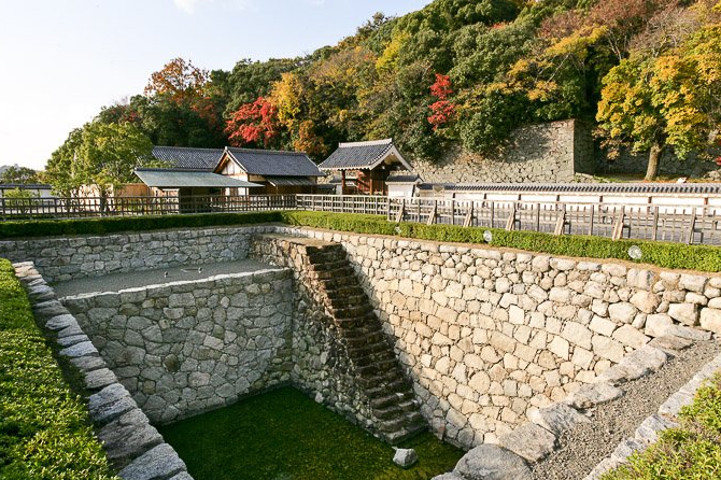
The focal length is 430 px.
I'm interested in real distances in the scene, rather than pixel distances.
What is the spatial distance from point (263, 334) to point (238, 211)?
9228 millimetres

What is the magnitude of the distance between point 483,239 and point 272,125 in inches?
1415

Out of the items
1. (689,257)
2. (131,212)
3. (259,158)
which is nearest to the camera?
(689,257)

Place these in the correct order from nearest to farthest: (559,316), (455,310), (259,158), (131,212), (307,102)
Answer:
(559,316) < (455,310) < (131,212) < (259,158) < (307,102)

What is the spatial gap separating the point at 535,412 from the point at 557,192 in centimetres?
1742

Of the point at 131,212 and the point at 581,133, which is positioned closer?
the point at 131,212

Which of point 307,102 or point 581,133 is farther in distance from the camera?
point 307,102

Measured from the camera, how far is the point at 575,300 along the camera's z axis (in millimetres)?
8531

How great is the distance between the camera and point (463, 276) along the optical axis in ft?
34.6

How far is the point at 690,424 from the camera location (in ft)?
11.1

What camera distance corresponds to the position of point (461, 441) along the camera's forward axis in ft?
32.5

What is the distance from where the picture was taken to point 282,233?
709 inches

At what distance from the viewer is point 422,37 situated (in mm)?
35131

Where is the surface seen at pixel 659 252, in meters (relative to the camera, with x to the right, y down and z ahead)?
(5.50, 0.23, 7.76)

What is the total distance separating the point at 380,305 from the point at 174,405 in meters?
6.09

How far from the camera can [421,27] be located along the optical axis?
38.1m

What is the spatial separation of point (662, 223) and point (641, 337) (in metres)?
2.78

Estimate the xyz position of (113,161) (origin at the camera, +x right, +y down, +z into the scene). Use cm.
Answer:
(-1438, -453, 2532)

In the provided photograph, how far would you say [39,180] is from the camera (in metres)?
38.0

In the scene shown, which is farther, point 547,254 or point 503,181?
point 503,181

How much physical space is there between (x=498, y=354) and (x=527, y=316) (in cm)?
117

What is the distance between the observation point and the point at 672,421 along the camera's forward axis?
399 centimetres

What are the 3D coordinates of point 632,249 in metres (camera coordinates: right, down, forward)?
(5.24, 0.18, 8.13)
